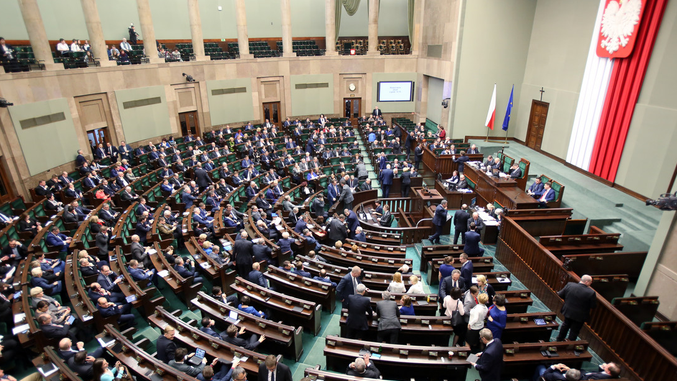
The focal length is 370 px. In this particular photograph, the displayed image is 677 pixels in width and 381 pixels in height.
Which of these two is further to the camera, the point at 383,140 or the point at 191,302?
the point at 383,140

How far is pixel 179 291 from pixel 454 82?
47.9 ft

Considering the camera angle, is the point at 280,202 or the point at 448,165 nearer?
the point at 280,202

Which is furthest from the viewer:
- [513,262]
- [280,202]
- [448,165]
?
[448,165]

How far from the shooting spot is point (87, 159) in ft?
44.6

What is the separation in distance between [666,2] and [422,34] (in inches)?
509

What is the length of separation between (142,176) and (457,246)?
10.5 meters

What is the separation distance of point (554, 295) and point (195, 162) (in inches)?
470

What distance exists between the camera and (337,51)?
22187 mm

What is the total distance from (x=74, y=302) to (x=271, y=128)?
13368mm

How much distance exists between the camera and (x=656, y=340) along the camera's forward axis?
587 centimetres

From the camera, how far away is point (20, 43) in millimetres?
15180

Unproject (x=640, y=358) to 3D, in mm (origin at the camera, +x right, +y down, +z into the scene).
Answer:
(4300, 2400, 5412)

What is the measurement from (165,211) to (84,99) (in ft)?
26.1

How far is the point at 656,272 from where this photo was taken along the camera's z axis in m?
7.08

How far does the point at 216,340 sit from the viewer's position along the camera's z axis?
5.19 metres

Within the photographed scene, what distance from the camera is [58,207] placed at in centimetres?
969

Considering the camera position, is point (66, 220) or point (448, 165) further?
point (448, 165)

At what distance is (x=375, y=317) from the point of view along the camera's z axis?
5830 millimetres

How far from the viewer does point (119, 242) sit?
8.15 m

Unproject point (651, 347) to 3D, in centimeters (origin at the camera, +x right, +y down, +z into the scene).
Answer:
(428, 216, 521)

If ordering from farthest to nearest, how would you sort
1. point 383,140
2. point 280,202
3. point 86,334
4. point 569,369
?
point 383,140 → point 280,202 → point 86,334 → point 569,369

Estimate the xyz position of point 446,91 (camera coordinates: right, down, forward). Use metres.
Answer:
(5.21, -4.83, 18.17)
